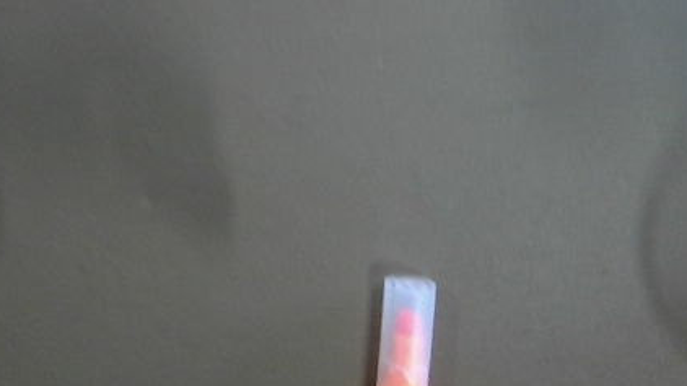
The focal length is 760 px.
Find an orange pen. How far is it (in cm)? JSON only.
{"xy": [407, 307], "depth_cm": 22.9}
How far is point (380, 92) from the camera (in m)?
0.235
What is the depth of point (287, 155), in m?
0.234
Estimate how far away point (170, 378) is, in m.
0.234
